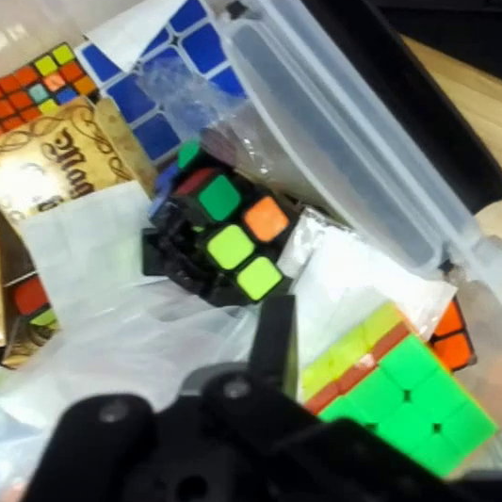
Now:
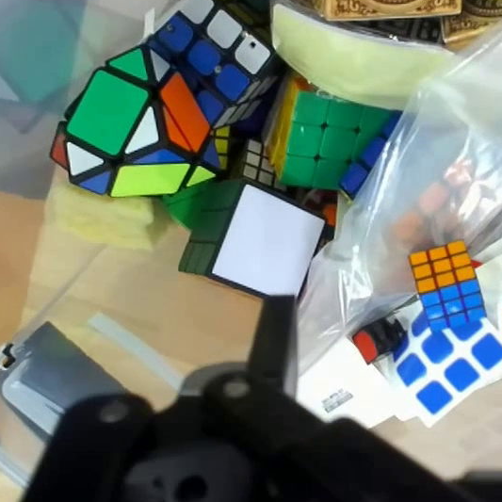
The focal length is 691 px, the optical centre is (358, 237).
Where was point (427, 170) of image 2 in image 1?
[4, 470]
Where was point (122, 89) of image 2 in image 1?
out of view
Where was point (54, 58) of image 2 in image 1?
out of view
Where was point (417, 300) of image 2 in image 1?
out of view
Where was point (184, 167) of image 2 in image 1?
out of view
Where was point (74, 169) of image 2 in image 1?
out of view
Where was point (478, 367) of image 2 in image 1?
out of view
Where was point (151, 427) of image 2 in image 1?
on the gripper
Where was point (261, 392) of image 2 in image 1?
on the gripper
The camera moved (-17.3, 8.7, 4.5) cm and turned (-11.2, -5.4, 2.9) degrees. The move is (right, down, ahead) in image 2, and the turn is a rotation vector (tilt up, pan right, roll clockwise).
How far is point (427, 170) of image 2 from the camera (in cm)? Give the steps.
Match in image 1: (4, 470)
Lens distortion: small
Without the rotation = (4, 470) rotated by (11.2, 5.4, -2.9) degrees = (104, 335)
Shift in x = 104 − 427 = -323 px
Pixels from centre = 104 − 358 = -254 px
Depth = (focal length × move right − pixels from centre × move ahead) / shift = (691 × (-17.3) − (-254) × 4.5) / (-323) = (-11954.3 − (-1143)) / (-323) = -10811.3 / (-323) = 33.5 cm
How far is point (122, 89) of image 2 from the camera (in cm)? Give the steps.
Match in image 1: out of view, so can't triangulate
Estimated depth ≈ 33.2 cm
